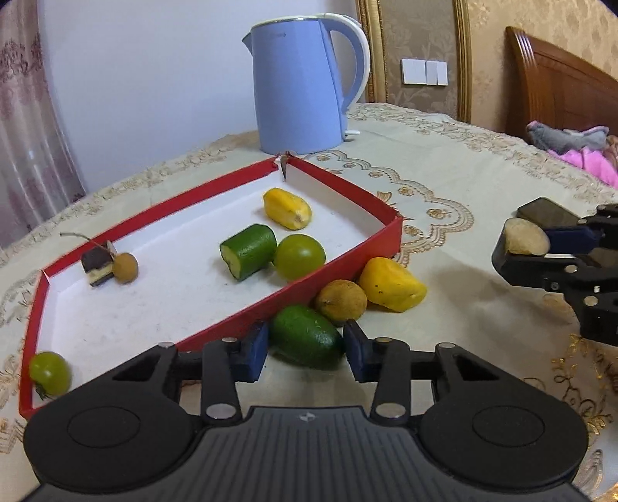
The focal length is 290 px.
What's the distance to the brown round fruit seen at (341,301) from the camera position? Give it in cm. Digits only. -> 16.9
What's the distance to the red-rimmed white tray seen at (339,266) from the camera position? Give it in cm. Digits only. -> 18.2
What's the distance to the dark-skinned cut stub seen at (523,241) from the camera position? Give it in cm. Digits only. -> 13.6
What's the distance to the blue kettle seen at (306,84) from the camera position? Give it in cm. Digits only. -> 38.4
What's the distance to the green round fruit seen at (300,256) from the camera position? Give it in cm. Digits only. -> 19.6
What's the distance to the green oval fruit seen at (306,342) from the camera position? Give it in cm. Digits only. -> 13.8
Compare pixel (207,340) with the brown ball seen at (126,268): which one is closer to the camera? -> pixel (207,340)
